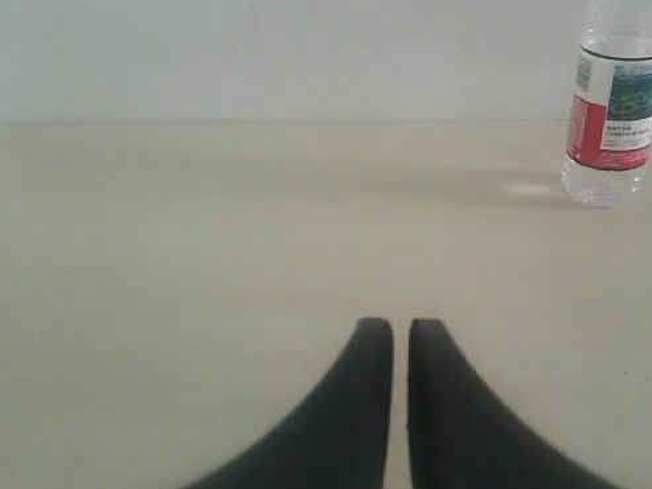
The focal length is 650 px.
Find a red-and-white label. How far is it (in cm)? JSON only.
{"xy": [619, 91], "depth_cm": 47.6}
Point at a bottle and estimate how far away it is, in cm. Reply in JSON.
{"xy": [622, 62], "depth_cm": 46.6}
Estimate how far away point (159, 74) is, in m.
0.651
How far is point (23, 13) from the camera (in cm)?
61.9
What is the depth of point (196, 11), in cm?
61.5
